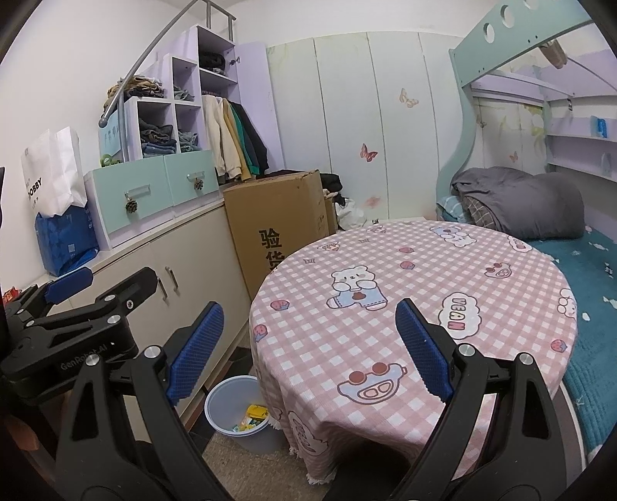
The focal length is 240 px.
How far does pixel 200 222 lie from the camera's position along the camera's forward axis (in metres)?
0.993

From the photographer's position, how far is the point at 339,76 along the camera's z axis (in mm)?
1407

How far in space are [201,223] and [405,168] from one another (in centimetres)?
136.3

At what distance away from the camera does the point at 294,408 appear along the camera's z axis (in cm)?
20.3

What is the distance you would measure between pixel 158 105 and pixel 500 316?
135.8 centimetres

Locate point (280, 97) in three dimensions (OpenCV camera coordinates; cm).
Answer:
(-22.0, -103.4, 154.4)

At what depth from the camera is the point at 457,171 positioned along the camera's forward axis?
1.431m

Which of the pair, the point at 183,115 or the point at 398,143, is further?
the point at 398,143

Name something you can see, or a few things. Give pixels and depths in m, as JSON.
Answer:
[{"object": "table", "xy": [481, 269], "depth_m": 0.326}]

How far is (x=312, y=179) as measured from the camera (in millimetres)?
1131

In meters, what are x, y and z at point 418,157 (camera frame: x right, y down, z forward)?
(0.773, -0.561, 1.496)

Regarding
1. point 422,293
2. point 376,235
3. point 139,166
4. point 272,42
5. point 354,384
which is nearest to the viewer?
point 354,384

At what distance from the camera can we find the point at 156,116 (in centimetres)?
90.9

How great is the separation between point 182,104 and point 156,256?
0.809 meters

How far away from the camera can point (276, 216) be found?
1.107 meters

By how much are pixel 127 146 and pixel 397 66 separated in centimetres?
170.9

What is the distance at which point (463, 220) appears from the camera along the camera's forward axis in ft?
4.031

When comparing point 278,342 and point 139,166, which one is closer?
point 278,342
